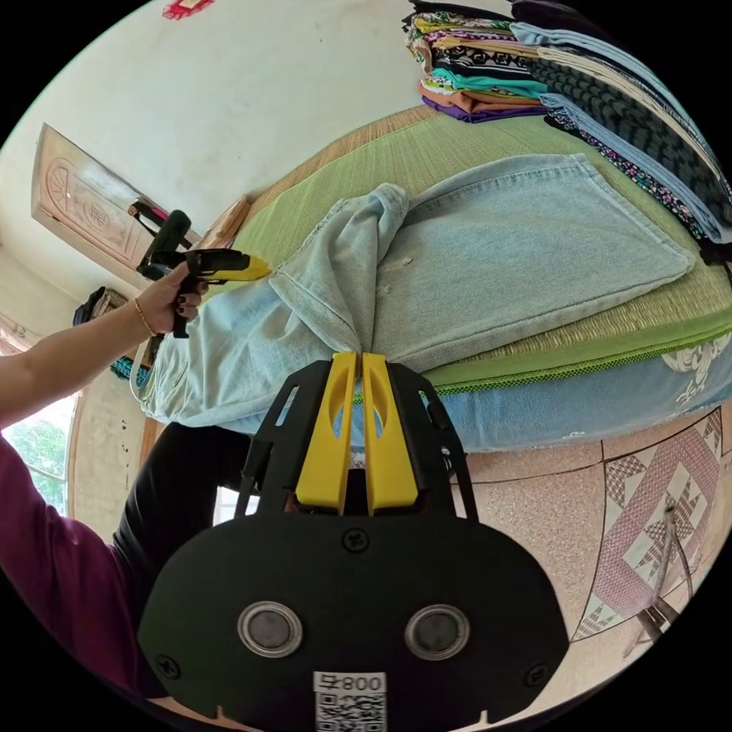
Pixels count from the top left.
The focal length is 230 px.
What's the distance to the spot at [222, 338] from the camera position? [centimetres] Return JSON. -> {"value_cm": 37.8}
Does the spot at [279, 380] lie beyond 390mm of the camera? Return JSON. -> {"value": false}
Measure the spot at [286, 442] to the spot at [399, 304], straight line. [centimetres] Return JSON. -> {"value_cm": 18.4}
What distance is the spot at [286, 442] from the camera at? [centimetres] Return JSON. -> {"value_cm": 7.2}
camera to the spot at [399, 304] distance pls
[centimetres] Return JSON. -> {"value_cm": 22.3}
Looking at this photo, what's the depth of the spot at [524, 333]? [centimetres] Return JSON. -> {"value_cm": 14.8}
